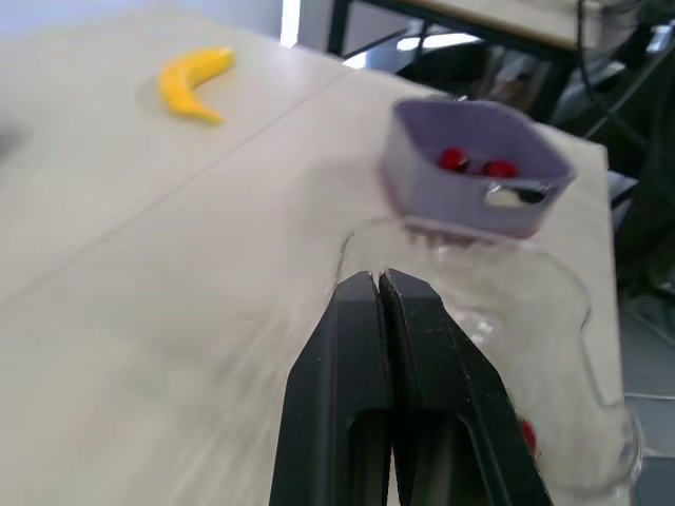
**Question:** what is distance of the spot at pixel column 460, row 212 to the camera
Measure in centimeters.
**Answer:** approximately 33.8 centimeters

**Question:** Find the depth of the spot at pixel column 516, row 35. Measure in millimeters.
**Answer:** approximately 1089 millimeters

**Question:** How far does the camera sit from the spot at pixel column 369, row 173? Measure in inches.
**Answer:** approximately 16.9 inches

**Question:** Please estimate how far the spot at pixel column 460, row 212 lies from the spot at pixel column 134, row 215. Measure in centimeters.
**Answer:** approximately 26.3 centimeters

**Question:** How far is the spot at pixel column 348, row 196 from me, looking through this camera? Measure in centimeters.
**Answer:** approximately 39.5 centimeters

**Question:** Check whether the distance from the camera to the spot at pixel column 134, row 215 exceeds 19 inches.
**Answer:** no

